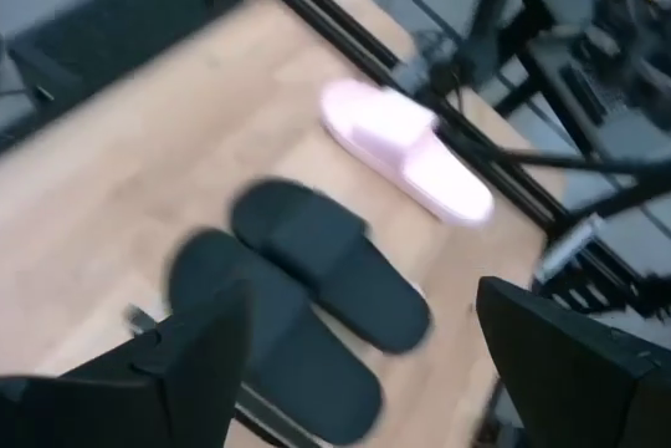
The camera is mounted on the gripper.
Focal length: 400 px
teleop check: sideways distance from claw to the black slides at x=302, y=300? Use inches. Approximately 1.6 inches to the left.
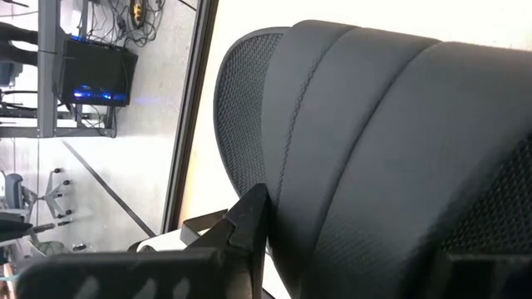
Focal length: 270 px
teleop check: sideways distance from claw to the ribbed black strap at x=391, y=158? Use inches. Approximately 0.8 inches to the right.
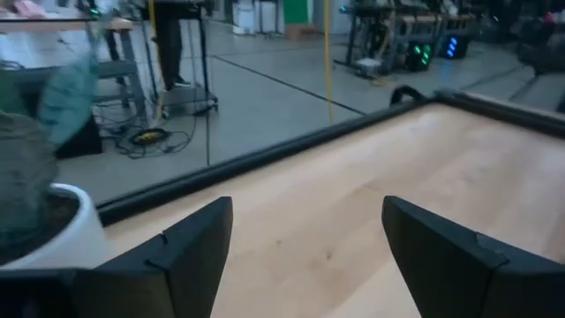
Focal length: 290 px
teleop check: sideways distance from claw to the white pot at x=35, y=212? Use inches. Approximately 6.6 inches to the left.
